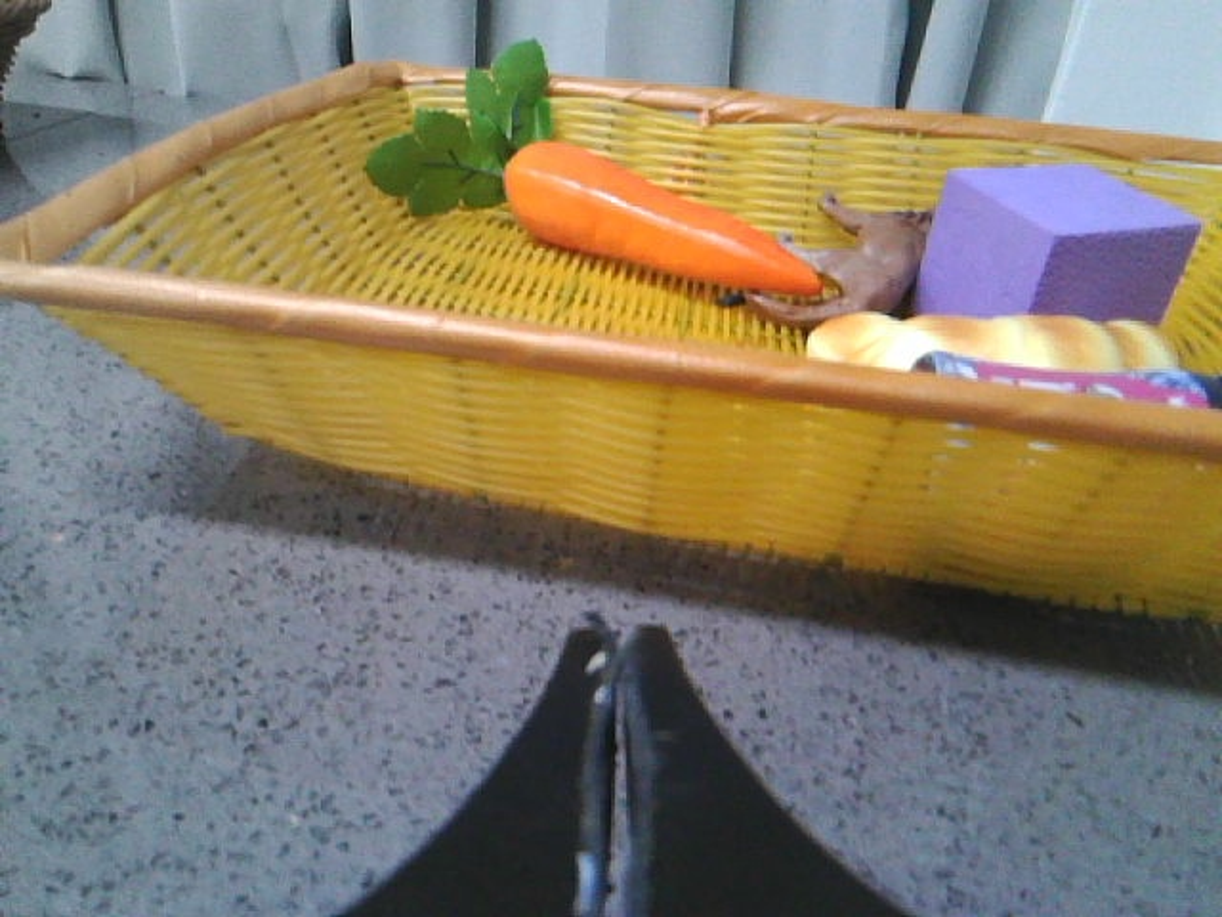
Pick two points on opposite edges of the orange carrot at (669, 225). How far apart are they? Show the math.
Actual size ≈ 13.2 cm
Opposite edges: (504, 178), (806, 264)
Apparent size = √((806 − 504)² + (264 − 178)²) = 314 px
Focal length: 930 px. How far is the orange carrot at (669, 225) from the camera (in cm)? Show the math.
Depth = focal length × actual size ÷ apparent size = 930 × 13.2 ÷ 314 = 39.1 cm
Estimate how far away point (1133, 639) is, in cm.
22.9
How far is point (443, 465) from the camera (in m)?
0.230
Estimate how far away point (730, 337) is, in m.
0.360
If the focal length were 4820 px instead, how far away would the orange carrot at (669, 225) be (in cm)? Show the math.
Depth = focal length × actual size ÷ apparent size = 4820 × 13.2 ÷ 314 = 202.6 cm
